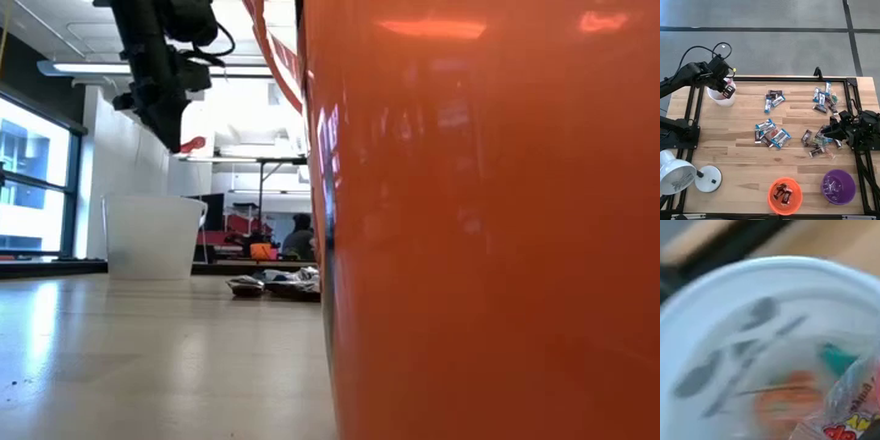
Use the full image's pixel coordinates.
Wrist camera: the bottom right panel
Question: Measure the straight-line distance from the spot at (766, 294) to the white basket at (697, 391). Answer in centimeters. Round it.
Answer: around 7 centimeters

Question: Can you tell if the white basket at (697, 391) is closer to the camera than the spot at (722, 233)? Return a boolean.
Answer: true

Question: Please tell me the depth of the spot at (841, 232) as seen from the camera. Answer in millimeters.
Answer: around 307 millimeters

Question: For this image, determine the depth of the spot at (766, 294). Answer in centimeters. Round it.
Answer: around 22 centimeters

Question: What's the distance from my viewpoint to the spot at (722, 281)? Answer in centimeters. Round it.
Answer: around 20 centimeters

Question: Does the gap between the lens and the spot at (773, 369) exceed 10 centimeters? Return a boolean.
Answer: true

